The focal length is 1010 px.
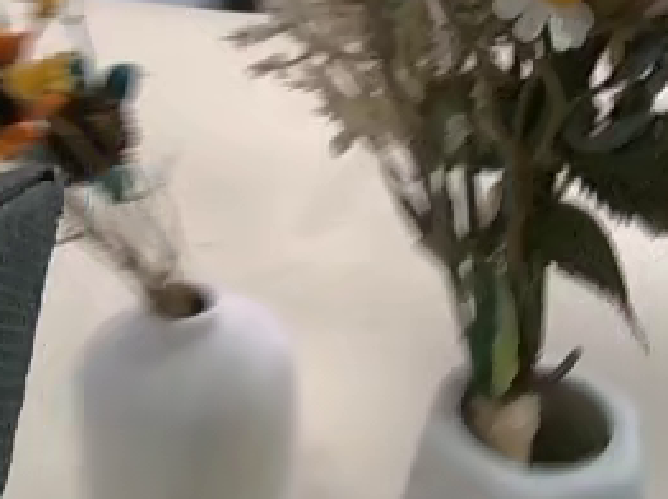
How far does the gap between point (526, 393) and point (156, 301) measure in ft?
0.46

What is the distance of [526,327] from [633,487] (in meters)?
0.04

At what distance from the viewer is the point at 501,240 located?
0.647 feet

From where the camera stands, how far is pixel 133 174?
28.5 cm

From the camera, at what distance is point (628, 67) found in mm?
170

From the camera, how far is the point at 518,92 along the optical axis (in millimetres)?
180

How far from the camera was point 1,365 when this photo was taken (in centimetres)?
8.6

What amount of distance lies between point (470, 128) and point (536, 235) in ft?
0.08

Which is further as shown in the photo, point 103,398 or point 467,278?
point 103,398

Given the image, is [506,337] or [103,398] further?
[103,398]

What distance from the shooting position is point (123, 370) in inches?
12.13

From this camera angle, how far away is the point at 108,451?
1.012 feet

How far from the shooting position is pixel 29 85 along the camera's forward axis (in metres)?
0.25

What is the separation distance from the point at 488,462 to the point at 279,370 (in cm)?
11.9

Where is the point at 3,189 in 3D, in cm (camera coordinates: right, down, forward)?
(-3.0, -0.5, 9.0)

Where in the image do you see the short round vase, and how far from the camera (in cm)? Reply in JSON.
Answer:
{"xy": [182, 441], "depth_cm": 30.4}

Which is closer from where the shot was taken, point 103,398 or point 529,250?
point 529,250

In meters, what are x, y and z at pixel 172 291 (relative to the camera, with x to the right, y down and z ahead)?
(-0.050, 0.013, 0.316)
